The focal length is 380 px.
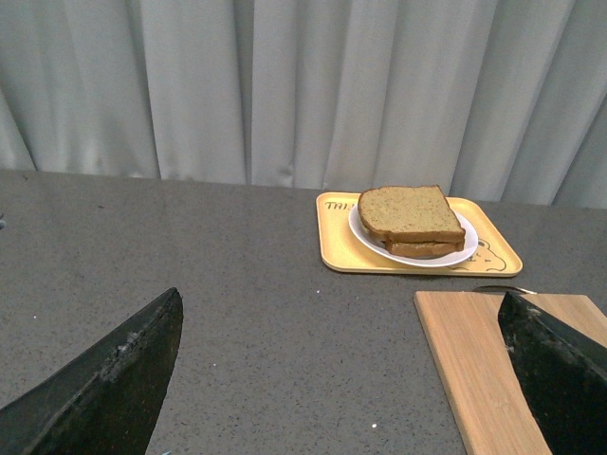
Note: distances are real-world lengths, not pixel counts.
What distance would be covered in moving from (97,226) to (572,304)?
0.711 metres

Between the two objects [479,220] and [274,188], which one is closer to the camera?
[479,220]

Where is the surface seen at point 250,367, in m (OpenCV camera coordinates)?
(-0.055, 0.141, 0.398)

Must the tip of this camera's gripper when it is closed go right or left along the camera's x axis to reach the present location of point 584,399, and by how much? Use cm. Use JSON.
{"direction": "right", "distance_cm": 4.4}

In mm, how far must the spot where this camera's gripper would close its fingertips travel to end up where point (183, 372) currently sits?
341

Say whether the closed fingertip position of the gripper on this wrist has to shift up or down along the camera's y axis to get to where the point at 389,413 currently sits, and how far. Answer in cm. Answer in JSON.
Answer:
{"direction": "down", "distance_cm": 15.4}

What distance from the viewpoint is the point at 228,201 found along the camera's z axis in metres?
0.704

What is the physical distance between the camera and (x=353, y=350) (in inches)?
16.68

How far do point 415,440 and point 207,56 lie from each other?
0.618 m

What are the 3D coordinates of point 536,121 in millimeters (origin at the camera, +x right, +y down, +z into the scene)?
(436, -209, 702)

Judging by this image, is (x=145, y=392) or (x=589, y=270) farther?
(x=589, y=270)

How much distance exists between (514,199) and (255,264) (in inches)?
22.61

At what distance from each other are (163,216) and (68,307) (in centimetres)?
22.9

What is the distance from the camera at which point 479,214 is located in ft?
2.316

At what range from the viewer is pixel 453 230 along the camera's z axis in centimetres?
53.9

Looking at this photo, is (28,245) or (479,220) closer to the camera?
(28,245)

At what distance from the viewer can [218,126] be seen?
2.285 ft

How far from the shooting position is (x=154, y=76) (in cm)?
64.8

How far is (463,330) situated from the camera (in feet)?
1.462

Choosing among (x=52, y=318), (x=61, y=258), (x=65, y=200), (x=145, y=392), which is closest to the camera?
(x=145, y=392)

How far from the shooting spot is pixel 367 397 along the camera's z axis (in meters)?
0.374

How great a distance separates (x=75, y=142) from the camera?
737 millimetres

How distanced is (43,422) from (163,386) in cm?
3.2

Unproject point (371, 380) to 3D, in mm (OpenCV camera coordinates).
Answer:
(70, 153, 391)

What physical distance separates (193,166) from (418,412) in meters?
0.589

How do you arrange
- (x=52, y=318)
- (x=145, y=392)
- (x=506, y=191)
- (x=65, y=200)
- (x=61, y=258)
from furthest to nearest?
(x=506, y=191) → (x=65, y=200) → (x=61, y=258) → (x=52, y=318) → (x=145, y=392)

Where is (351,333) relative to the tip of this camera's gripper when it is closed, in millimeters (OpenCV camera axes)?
(46, 99, 344)
